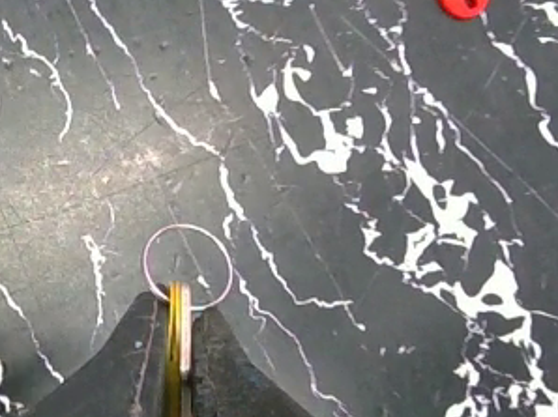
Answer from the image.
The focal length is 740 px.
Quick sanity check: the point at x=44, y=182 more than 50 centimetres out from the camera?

no

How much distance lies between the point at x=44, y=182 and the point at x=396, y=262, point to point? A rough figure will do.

12 centimetres

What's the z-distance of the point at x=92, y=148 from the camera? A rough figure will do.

22 centimetres

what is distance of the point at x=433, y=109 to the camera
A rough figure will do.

28 centimetres

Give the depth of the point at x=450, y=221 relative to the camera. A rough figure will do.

28 centimetres

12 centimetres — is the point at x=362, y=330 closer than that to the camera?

no

